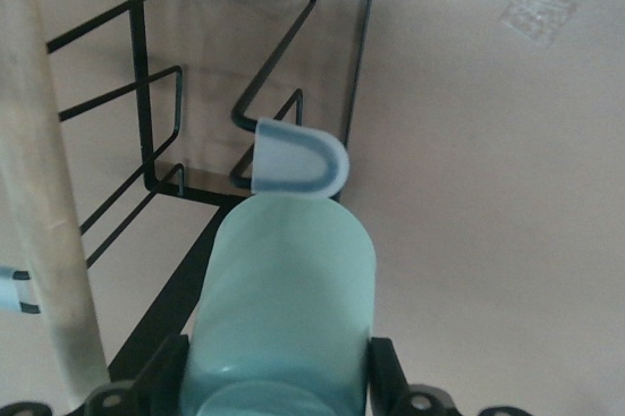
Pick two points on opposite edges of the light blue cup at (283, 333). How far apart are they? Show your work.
Actual size ≈ 5.6 cm
Opposite edges: (195, 326), (368, 340)
Apparent size = √((368 - 195)² + (340 - 326)²) = 174 px
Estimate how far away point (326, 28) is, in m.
0.238
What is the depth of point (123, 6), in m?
0.243
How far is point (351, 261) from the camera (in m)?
0.160
